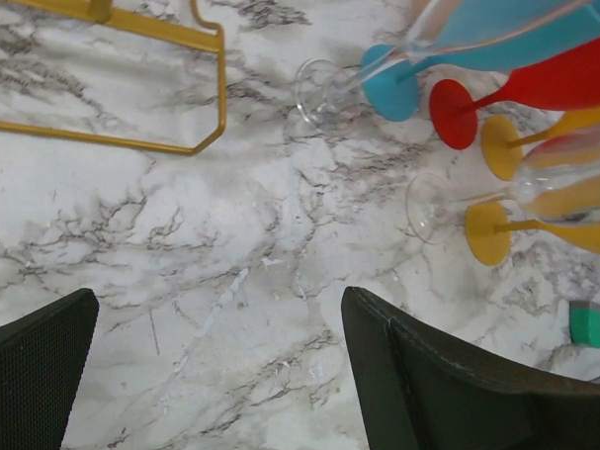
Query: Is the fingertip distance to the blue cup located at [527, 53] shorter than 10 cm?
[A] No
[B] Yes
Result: [A]
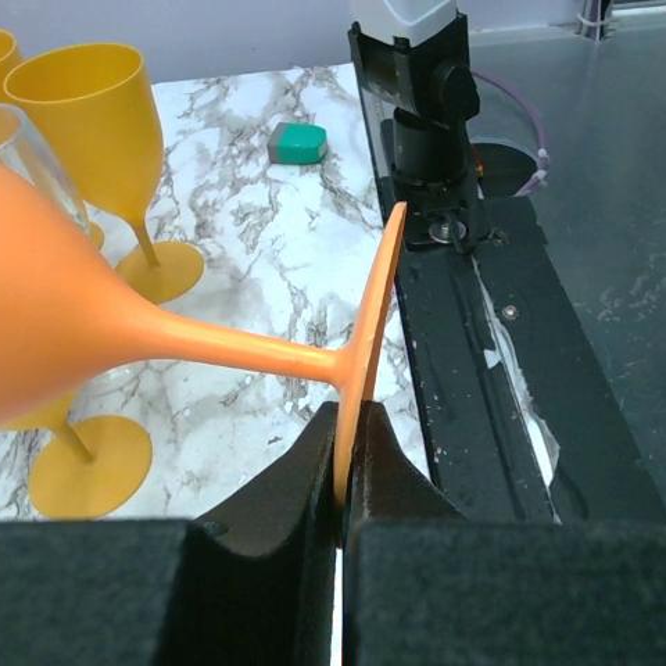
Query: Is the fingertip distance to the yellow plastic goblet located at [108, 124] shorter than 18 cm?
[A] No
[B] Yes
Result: [A]
